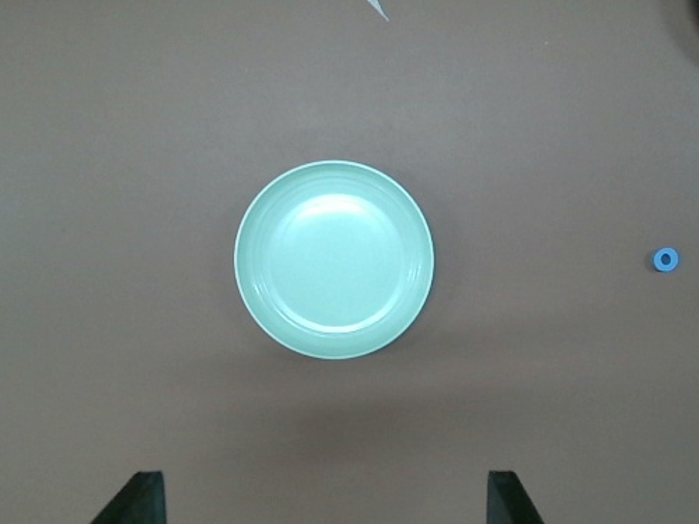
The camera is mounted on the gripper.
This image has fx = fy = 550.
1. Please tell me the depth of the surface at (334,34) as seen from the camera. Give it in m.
Around 0.550 m.
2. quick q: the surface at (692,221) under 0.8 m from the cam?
Yes.
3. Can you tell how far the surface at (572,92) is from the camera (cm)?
Around 54.6 cm.
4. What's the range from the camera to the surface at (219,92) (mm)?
Around 558 mm.
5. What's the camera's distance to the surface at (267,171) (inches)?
Around 22.2 in.
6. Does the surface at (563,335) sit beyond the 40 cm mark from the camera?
Yes.
